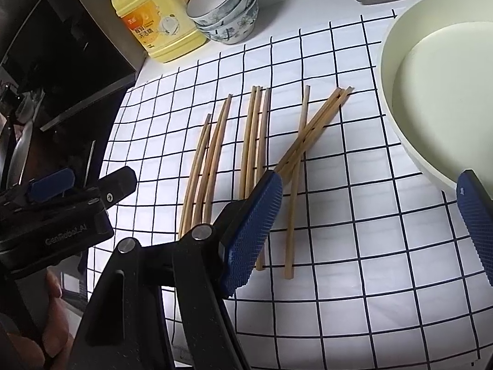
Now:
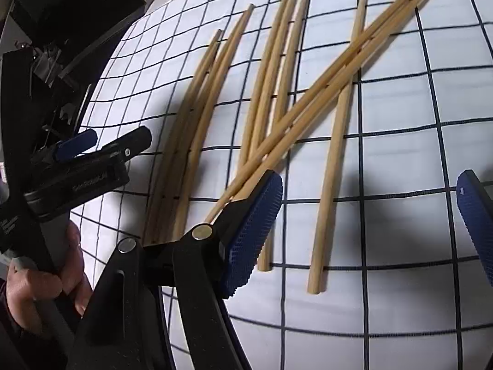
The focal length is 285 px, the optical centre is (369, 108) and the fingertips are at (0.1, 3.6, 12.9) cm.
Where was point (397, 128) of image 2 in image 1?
[327, 188]
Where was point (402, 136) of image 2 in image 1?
[330, 193]
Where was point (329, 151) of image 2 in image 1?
[290, 202]
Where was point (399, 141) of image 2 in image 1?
[329, 195]
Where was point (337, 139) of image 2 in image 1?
[294, 195]
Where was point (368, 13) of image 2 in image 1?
[309, 109]
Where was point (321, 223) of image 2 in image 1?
[289, 241]
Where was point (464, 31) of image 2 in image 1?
[369, 121]
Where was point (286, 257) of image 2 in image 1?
[271, 262]
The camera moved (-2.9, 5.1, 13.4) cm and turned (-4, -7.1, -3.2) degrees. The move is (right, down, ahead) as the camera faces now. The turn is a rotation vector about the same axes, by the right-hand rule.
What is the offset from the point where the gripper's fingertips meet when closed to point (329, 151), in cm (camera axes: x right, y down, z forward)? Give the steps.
Same point in image 1: (290, 202)
Lens distortion: too large to triangulate
Estimated depth ≈ 16.9 cm
Right of the camera = (x - centre x) · depth / focal length = (329 - 369) · 16.9 / 285 = -2.4 cm
Down from the camera = (y - centre y) · depth / focal length = (151 - 108) · 16.9 / 285 = 2.5 cm
Offset = (right, down, depth) - fingertips = (-2.4, 2.5, 16.9) - (0.1, 3.6, 12.9) = (-2.5, -1.1, 4.0) cm
Between the fingers? no
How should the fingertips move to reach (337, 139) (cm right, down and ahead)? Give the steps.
Same point in image 1: (294, 195)
Lens distortion: too large to triangulate
Estimated depth ≈ 17.2 cm
Right of the camera = (x - centre x) · depth / focal length = (337 - 369) · 17.2 / 285 = -1.9 cm
Down from the camera = (y - centre y) · depth / focal length = (139 - 108) · 17.2 / 285 = 1.9 cm
Offset = (right, down, depth) - fingertips = (-1.9, 1.9, 17.2) - (0.1, 3.6, 12.9) = (-2.0, -1.7, 4.3) cm
Between the fingers? no
